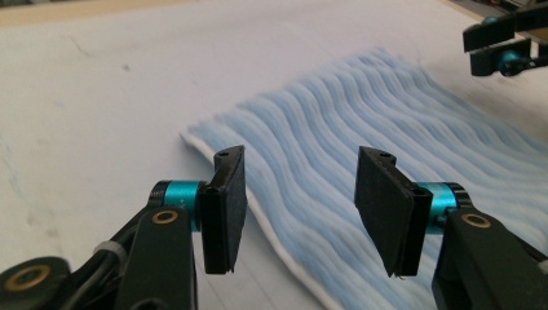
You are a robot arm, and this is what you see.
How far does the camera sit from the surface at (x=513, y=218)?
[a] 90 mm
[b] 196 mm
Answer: b
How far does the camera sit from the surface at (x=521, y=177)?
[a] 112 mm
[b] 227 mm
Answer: b
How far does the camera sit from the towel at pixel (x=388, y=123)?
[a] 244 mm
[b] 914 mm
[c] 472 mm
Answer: a
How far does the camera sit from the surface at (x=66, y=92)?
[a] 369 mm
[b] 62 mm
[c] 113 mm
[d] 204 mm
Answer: d
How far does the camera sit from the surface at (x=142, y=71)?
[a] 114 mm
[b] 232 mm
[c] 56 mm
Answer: b
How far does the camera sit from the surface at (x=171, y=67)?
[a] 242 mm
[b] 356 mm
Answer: a
